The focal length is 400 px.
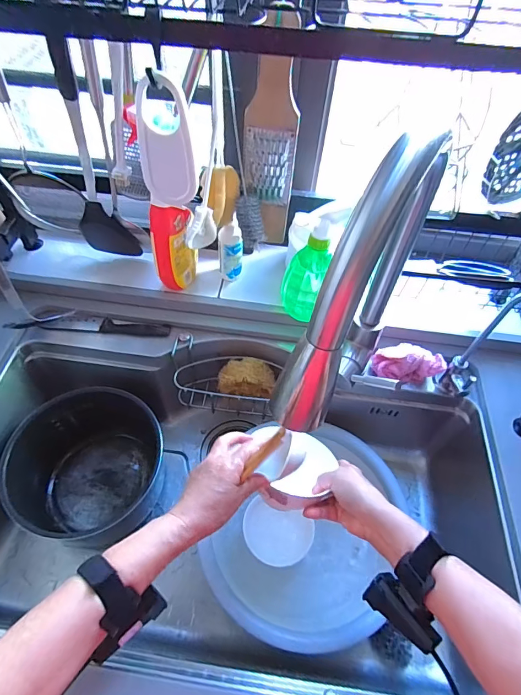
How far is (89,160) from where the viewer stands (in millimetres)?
571

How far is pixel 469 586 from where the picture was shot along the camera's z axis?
1.157ft

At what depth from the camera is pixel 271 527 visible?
0.670m

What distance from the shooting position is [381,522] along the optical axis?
427 millimetres

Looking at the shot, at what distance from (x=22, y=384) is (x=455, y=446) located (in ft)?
2.446

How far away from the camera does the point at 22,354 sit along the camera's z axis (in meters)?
0.664

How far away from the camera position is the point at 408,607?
15.89 inches

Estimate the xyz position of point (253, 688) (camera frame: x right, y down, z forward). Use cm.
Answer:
(-0.8, 38.0, 44.9)

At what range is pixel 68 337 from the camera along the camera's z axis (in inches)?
27.06

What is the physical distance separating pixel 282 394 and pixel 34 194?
63.5 centimetres

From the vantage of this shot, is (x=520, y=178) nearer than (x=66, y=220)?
Yes

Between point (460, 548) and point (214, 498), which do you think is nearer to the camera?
point (214, 498)

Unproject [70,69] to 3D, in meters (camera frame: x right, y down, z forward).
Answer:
(-0.235, -0.343, 0.485)

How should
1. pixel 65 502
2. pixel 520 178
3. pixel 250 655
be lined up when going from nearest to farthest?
1. pixel 520 178
2. pixel 250 655
3. pixel 65 502

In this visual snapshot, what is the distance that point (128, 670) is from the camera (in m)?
0.440

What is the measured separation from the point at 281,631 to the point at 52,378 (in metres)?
0.566

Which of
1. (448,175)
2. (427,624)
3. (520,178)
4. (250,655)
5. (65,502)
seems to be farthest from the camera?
(65,502)

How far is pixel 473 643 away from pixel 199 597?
44.4 centimetres

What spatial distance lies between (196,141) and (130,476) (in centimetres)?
58.4

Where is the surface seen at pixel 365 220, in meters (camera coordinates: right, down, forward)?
(0.067, -0.081, 0.255)

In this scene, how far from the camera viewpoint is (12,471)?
24.42 inches

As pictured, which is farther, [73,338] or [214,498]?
[73,338]

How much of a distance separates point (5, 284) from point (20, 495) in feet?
1.192
